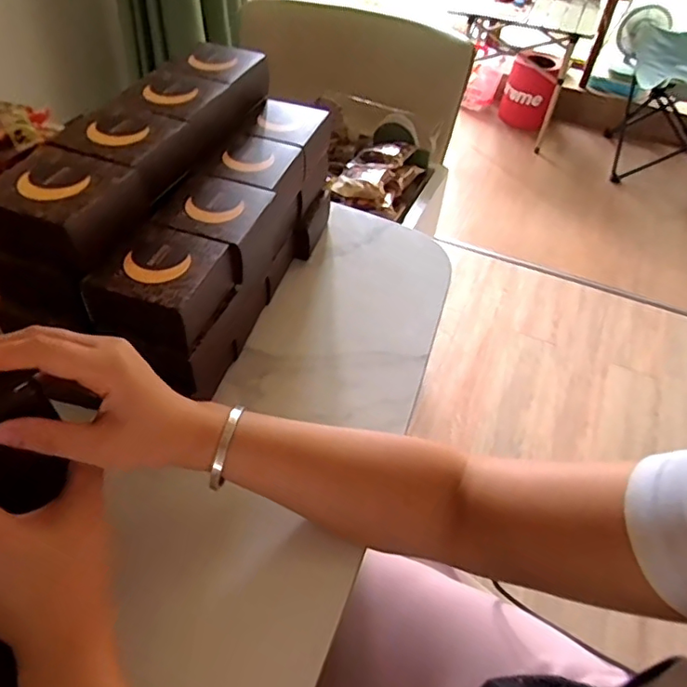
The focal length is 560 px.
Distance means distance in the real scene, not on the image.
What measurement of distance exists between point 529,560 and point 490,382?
3.666 feet

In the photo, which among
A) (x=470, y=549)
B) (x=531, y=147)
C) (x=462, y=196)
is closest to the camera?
(x=470, y=549)

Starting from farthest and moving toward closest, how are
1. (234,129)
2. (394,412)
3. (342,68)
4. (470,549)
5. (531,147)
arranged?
(531,147)
(342,68)
(234,129)
(394,412)
(470,549)

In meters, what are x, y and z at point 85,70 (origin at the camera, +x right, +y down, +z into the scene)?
(-0.618, -0.656, 1.325)

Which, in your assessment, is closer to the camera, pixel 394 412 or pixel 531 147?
pixel 394 412

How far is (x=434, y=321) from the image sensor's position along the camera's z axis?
23.48 inches

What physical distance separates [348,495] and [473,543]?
0.098 m

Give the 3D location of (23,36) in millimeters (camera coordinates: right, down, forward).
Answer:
(-707, -678, 1219)

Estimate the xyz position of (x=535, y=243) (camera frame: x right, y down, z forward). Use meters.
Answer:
(0.648, -0.340, 1.880)

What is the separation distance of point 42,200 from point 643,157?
2.207 m

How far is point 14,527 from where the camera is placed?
0.306 metres

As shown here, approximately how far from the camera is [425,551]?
42.6cm

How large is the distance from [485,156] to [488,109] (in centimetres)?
37.2

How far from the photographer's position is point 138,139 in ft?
1.537

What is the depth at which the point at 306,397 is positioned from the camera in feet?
1.728

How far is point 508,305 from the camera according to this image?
1.656 meters

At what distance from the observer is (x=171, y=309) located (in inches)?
16.10

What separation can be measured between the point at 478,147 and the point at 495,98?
1.246 ft

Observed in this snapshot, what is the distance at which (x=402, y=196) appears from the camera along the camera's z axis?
0.938 metres

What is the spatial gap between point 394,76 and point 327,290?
23.35 inches

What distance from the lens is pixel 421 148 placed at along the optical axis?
37.83 inches

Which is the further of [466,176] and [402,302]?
[466,176]

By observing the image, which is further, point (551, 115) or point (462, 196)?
point (551, 115)
